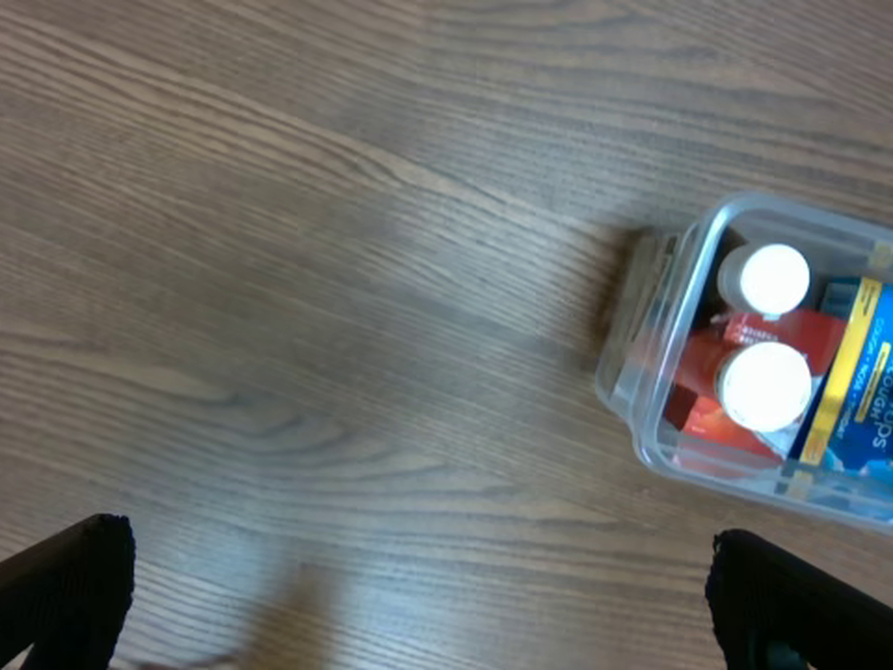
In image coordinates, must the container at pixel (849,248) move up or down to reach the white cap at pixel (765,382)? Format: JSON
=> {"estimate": "down"}
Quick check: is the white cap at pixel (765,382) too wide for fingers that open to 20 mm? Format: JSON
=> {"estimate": true}
